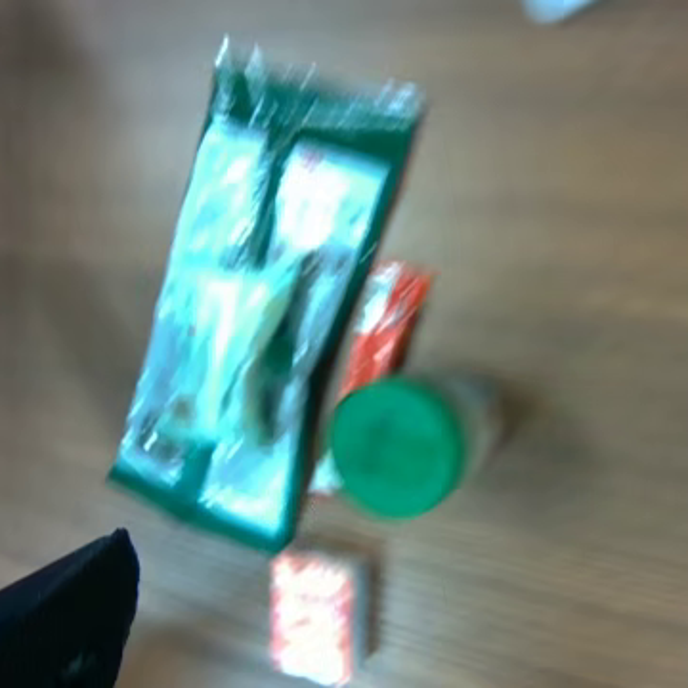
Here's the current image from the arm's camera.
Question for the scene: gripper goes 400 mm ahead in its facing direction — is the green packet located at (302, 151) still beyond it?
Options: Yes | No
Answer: No
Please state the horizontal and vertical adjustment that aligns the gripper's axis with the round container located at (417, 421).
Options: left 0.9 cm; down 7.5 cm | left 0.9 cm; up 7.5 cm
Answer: left 0.9 cm; down 7.5 cm
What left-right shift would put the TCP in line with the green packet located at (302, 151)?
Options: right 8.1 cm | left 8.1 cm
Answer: left 8.1 cm
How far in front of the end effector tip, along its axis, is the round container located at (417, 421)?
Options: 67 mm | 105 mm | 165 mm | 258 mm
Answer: 165 mm
